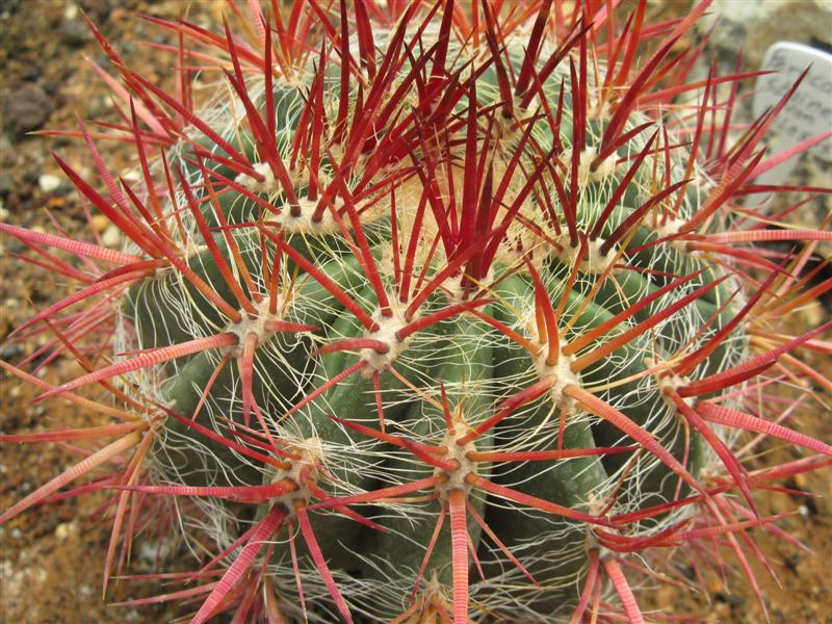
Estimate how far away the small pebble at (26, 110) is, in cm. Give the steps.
Edge pixels: (2, 120), (51, 101)
Real span: about 3.5 cm
Span in pixels = sqrt((51 - 2)^2 + (120 - 101)^2) = 53 px
Focal length: about 900 px
Distance = focal length * real span / span in pixels = 900 * 3.5 / 53 = 59.4 cm
